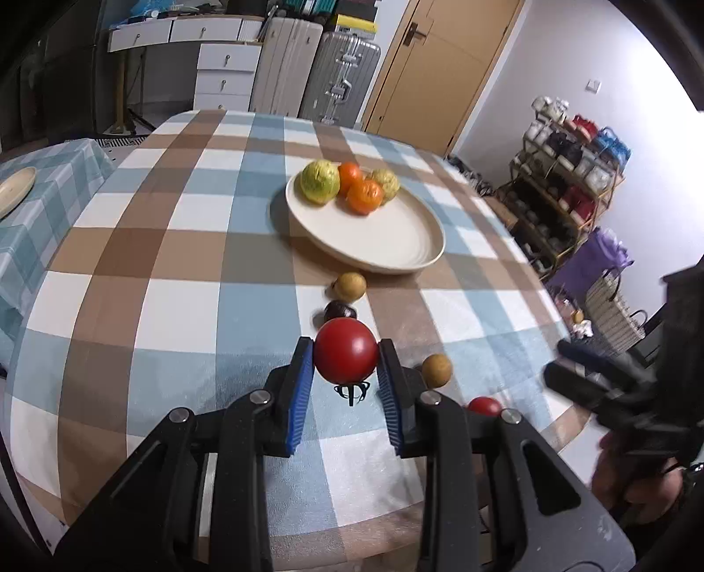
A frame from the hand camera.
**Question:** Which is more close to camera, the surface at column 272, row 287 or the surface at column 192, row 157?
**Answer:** The surface at column 272, row 287

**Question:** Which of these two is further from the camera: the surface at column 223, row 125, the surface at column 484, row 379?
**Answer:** The surface at column 223, row 125

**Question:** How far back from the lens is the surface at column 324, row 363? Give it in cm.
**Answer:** 12 centimetres

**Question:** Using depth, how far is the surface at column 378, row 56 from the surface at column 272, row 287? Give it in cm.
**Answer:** 180 centimetres

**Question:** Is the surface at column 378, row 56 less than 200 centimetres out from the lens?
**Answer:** Yes

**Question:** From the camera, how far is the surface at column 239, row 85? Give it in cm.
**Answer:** 129 centimetres

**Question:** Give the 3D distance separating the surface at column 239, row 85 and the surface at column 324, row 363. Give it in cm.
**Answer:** 183 centimetres

